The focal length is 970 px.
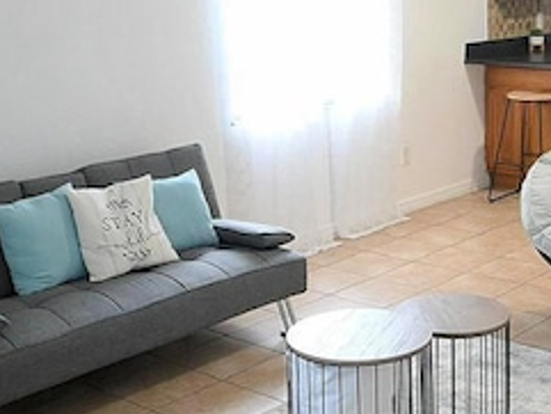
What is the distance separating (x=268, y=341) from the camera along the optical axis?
4.30m

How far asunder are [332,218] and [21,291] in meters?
2.29

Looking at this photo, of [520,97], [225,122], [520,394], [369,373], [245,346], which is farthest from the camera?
[520,97]

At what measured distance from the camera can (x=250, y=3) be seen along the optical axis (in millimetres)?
4971

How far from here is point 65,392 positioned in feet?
12.8

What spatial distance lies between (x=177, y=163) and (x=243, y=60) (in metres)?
0.79

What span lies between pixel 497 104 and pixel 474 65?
0.34 metres

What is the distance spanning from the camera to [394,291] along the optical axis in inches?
190

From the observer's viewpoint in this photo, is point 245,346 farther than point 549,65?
No

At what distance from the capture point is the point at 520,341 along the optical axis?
13.6 feet

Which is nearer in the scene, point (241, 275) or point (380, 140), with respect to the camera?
point (241, 275)

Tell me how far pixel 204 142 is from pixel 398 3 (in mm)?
1609

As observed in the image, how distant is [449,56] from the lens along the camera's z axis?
647cm

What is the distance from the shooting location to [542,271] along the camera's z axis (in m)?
5.08

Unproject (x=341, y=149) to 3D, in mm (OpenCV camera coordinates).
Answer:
(388, -332, 5613)

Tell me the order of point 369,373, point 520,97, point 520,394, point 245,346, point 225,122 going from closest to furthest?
point 369,373 → point 520,394 → point 245,346 → point 225,122 → point 520,97

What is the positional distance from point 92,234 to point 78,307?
40 cm

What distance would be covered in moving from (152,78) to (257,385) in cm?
165

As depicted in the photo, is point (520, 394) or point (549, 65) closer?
point (520, 394)

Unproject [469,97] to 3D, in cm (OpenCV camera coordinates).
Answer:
(137, -77, 673)

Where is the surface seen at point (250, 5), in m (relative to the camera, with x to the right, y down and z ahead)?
(-0.12, -1.03, 4.97)

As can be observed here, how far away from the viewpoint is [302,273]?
4.27 m

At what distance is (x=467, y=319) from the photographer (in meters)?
3.09
